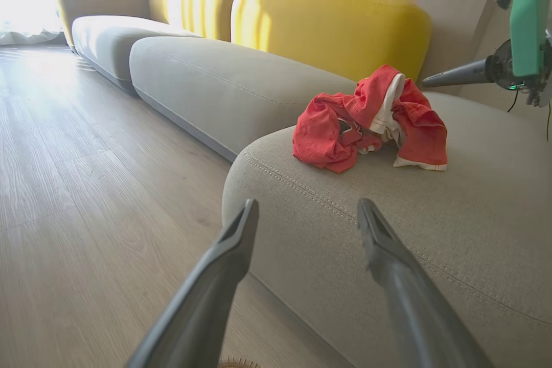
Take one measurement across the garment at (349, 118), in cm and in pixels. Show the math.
Physical size ≈ 21.8 cm
Opposite edges: (298, 120), (439, 117)
Size in the image = √((439 - 298)² + (120 - 117)²) = 141 px
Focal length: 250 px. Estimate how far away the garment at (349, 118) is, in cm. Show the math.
Distance = focal length × physical size / size in the image = 250 × 21.8 / 141 = 38.7 cm
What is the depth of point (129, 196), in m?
0.789
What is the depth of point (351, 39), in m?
1.100
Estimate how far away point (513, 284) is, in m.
0.276
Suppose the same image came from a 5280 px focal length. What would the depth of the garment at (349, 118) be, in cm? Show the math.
Distance = focal length × physical size / size in the image = 5280 × 21.8 / 141 = 816.3 cm
